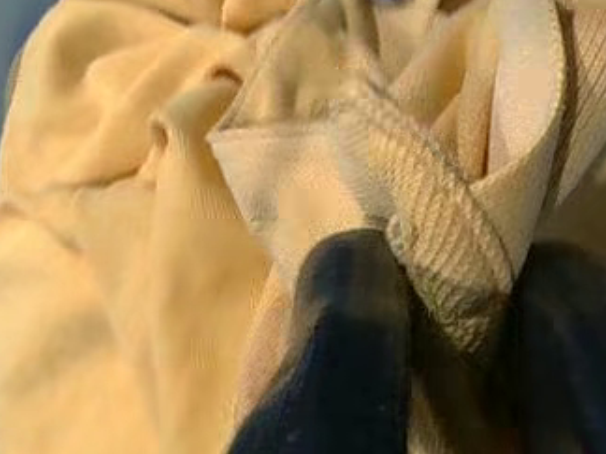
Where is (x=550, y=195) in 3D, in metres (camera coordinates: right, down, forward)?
(0.028, -0.004, 0.083)

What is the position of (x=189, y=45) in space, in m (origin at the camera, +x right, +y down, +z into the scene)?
(-0.035, -0.058, 0.248)

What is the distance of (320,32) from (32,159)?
0.11 m

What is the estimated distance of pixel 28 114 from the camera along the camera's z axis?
0.25 m

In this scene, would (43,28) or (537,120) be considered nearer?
(537,120)

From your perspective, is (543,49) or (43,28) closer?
(543,49)

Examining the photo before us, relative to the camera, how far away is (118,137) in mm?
251

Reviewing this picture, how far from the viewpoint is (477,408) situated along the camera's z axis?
3.30 inches

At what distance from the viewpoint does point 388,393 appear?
0.211 feet

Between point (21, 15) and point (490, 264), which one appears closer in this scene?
point (490, 264)

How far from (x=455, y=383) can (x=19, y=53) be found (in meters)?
0.24

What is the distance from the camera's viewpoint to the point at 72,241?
248 millimetres

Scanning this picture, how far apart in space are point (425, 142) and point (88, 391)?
6.79 inches

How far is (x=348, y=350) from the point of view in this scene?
0.07m

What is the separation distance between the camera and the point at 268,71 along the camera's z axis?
0.18 metres

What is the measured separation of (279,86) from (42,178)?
0.11m

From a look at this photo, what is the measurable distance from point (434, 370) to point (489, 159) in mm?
25

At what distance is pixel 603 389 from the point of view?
0.206 ft

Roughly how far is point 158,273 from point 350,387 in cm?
13.3

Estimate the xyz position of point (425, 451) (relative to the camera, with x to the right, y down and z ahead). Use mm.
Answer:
(14, 25, 84)

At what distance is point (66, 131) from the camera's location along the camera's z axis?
9.64 inches
